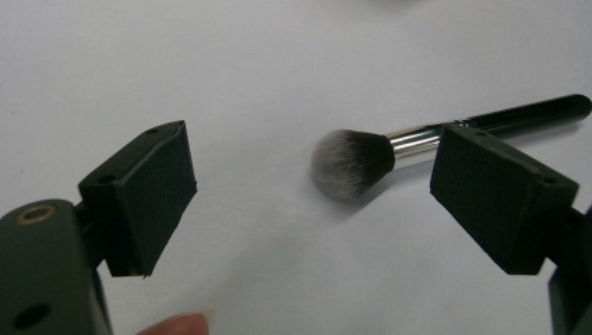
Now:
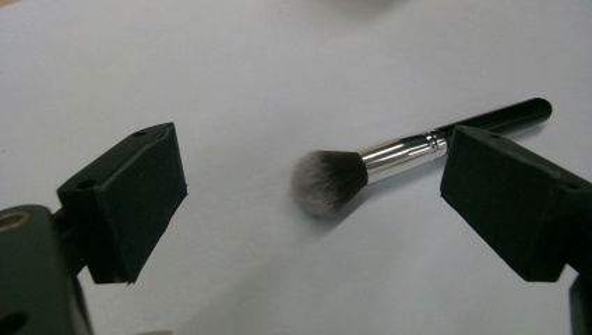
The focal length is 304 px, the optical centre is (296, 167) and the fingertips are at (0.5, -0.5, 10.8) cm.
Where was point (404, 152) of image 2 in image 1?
[432, 139]
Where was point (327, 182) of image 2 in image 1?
[353, 161]
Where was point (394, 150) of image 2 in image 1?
[422, 136]
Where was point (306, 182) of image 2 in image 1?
[330, 160]
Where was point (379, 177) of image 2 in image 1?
[405, 164]
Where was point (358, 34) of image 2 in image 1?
[383, 24]
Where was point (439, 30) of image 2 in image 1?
[468, 24]
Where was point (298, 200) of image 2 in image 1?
[318, 180]
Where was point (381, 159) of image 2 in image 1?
[408, 145]
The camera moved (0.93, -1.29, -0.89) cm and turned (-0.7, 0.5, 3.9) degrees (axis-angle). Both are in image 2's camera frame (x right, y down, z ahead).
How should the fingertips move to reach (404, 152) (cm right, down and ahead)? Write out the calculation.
In image 1: (432, 139)
Lens distortion: small
Without the rotation = (432, 139) rotated by (0.7, -0.5, -3.9) degrees = (427, 126)
Parallax in y = 126 - 152 = -26 px
Pixels from centre = 126 - 167 = -41 px
Depth = (focal length * move down - pixels from centre * move ahead) / parallax = (304 * (-1.29) - (-41) * (-0.89)) / (-26) = (-392.16 - 36.49) / (-26) = -428.65 / (-26) = 16.5 cm
Right of the camera = (x - centre x) * depth / focal length = (404 - 296) * 16.5 / 304 = 5.9 cm
Down from the camera = (y - centre y) * depth / focal length = (152 - 167) * 16.5 / 304 = -0.8 cm
From the fingertips = (right, down, depth) - fingertips = (5.9, -0.8, 16.5) - (0.5, -0.5, 10.8) = (5.4, -0.3, 5.7) cm
Between the fingers? no
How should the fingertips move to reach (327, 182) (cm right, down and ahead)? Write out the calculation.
In image 1: (353, 161)
Lens distortion: small
Without the rotation = (353, 161) rotated by (0.7, -0.5, -3.9) degrees = (350, 154)
Parallax in y = 154 - 182 = -28 px
Pixels from centre = 154 - 167 = -13 px
Depth = (focal length * move down - pixels from centre * move ahead) / parallax = (304 * (-1.29) - (-13) * (-0.89)) / (-28) = (-392.16 - 11.57) / (-28) = -403.73 / (-28) = 14.4 cm
Right of the camera = (x - centre x) * depth / focal length = (327 - 296) * 14.4 / 304 = 1.5 cm
Down from the camera = (y - centre y) * depth / focal length = (182 - 167) * 14.4 / 304 = 0.7 cm
From the fingertips = (right, down, depth) - fingertips = (1.5, 0.7, 14.4) - (0.5, -0.5, 10.8) = (1.0, 1.2, 3.6) cm
Between the fingers? no
